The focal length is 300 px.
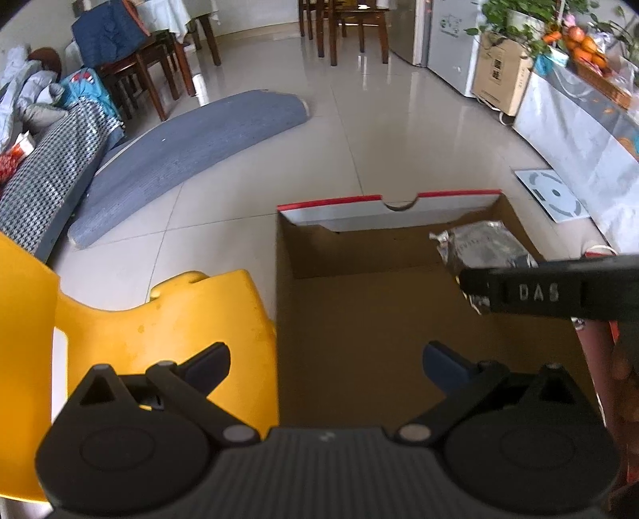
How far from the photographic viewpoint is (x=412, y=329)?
31.4 centimetres

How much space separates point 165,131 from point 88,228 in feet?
1.819

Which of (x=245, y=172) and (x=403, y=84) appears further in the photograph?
(x=403, y=84)

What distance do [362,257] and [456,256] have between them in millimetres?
145

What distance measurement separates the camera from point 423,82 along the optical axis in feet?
4.588

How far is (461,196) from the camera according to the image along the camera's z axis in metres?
0.269

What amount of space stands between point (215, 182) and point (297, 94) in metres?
0.763

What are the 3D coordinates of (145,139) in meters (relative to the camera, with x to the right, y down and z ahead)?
(-0.796, -0.597, 1.033)

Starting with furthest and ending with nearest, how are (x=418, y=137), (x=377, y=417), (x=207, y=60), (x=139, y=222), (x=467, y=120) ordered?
(x=207, y=60) → (x=467, y=120) → (x=418, y=137) → (x=139, y=222) → (x=377, y=417)

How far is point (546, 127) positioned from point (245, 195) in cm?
119.4

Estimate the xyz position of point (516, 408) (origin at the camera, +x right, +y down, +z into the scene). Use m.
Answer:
(0.050, 0.035, 0.060)

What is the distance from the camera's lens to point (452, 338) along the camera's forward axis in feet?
0.995

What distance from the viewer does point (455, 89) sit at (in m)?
1.335

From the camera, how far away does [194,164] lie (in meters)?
0.898

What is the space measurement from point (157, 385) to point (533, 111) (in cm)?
142.6

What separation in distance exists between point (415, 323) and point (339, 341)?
0.285ft

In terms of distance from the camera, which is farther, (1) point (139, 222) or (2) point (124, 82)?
(2) point (124, 82)

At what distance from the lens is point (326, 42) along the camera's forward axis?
6.017ft

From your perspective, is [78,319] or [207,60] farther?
[207,60]

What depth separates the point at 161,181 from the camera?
850mm

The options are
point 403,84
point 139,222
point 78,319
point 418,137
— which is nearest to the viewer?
point 78,319

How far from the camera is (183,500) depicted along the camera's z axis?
0.116ft

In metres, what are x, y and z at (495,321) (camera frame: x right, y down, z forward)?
(0.199, 0.055, 0.309)
